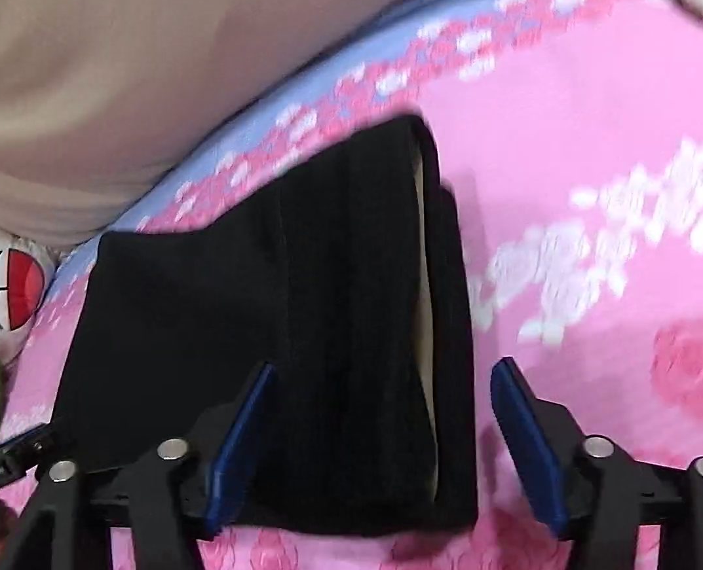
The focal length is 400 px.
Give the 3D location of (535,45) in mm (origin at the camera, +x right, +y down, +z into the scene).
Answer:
(148, -197, 266)

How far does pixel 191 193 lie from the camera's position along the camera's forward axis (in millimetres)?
505

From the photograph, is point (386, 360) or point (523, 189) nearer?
point (386, 360)

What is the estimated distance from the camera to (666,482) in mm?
59

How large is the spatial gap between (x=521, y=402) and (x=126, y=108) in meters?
0.61

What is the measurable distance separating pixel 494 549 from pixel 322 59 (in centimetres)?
55.2

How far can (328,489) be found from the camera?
0.466 feet

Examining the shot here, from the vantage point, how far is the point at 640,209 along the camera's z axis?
0.15 meters

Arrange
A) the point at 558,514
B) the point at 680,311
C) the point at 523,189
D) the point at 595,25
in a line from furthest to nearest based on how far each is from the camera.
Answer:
1. the point at 595,25
2. the point at 523,189
3. the point at 680,311
4. the point at 558,514

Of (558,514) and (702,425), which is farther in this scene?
(702,425)

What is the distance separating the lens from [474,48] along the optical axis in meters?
0.31

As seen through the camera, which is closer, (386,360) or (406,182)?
(386,360)

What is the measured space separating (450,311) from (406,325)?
0.02 m

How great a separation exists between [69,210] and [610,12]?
0.92m

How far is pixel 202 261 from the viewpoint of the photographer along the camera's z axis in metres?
0.25

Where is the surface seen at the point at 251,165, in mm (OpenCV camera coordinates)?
(-113, -132, 429)

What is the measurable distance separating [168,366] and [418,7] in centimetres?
47.6

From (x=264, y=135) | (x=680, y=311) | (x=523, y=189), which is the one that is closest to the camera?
(x=680, y=311)

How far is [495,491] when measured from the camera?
12.8 centimetres

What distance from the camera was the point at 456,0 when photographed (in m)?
0.38

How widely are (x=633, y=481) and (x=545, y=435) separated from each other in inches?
0.92

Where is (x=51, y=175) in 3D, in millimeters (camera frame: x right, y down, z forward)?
(-560, -190, 578)

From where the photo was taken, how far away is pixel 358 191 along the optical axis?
195 millimetres
